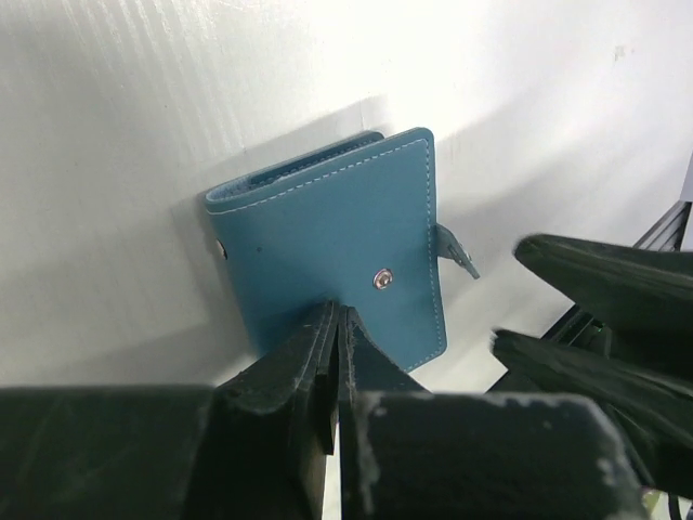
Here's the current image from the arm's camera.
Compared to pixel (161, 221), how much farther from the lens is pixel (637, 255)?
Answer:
2.6 centimetres.
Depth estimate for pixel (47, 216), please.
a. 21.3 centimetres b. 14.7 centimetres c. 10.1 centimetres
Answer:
c
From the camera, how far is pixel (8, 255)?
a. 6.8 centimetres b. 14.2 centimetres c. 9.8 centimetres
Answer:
c
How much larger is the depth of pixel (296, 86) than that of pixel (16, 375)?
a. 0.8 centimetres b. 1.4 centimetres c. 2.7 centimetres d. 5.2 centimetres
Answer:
c
